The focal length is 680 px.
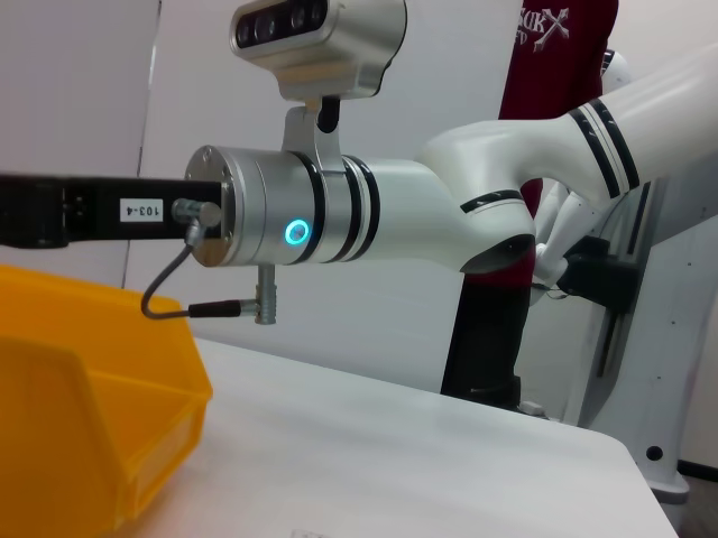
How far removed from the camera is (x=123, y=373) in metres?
0.477

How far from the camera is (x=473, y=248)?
19.84 inches

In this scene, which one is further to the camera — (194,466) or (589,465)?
(589,465)

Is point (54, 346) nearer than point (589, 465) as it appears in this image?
Yes

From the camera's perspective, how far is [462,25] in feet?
2.489

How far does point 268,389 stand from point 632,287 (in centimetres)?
147.7

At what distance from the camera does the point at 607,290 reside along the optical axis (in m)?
1.897

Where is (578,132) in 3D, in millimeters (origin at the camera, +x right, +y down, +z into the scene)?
(179, -110, 544)

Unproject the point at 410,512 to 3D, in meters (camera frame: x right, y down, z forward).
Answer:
(0.042, 0.173, 0.492)

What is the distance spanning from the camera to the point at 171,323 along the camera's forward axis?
1.542 feet

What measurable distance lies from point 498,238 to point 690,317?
63.43 inches

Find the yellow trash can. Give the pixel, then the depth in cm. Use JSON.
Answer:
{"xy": [91, 415], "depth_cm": 34.8}

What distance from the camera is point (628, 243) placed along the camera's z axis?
1.885m

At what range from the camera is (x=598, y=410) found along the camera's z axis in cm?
196.6

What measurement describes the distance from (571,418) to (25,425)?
6.585 ft

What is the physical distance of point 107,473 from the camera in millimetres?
355

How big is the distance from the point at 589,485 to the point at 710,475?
8.579 feet

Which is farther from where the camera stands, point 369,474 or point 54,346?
point 369,474
